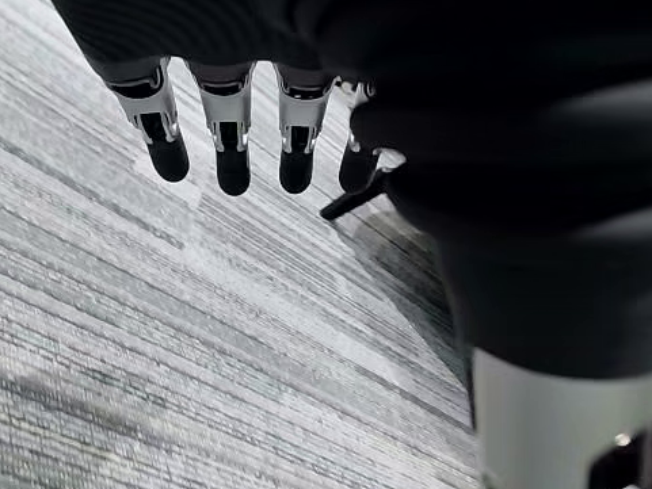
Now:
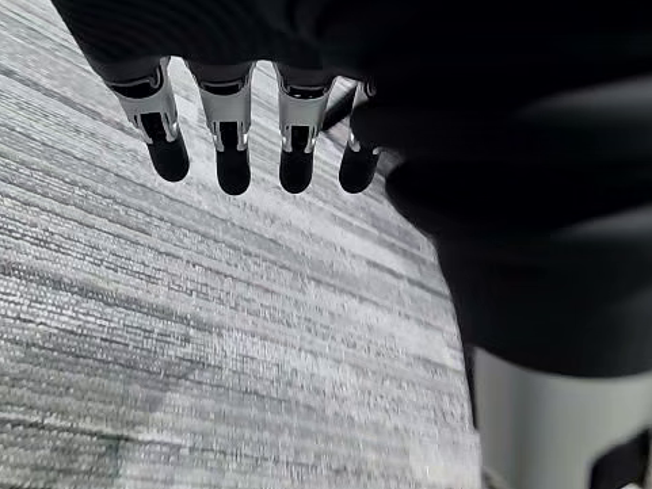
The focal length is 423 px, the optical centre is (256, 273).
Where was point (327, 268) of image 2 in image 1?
[307, 377]
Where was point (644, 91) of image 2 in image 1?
on the gripper
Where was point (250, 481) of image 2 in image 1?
out of view
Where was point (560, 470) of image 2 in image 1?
on the gripper
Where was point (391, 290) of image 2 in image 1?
[373, 407]
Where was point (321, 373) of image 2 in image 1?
out of view
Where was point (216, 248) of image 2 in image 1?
[188, 347]
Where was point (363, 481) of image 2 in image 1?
out of view
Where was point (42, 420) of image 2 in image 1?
out of view
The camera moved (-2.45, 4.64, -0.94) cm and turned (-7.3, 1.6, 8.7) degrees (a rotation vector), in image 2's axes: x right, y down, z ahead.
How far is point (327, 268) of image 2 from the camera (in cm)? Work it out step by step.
Same point in image 1: (307, 377)
Lens distortion: small
With the camera's turn undone = (307, 377) rotated by (7.3, -1.6, -8.7) degrees = (305, 314)
Disparity in y = 314 - 268 = 46 px
Pixels from centre = 314 - 273 = 41 px
Depth = (focal length * move down - pixels from centre * move ahead) / disparity = (423 * 4.64 - 41 * (-0.94)) / 46 = (1962.72 - (-38.54)) / 46 = 2001.26 / 46 = 43.5 cm
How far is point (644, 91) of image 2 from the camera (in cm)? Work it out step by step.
Same point in image 1: it moves with the camera, so can't triangulate
Depth by eye ~ 4.6 cm
